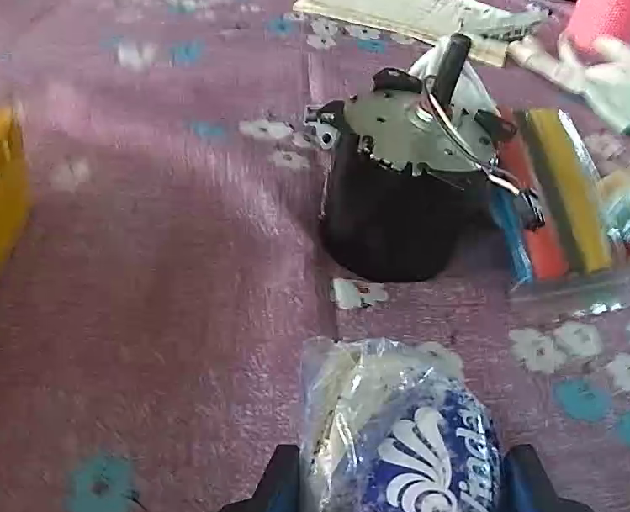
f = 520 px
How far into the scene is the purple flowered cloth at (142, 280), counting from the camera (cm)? About 18.1 cm.
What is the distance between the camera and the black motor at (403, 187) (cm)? About 16.7 cm.
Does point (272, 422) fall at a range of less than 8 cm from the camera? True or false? False.
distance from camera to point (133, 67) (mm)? About 295 mm.
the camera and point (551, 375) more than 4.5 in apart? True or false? True.
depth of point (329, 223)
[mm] About 195 mm.
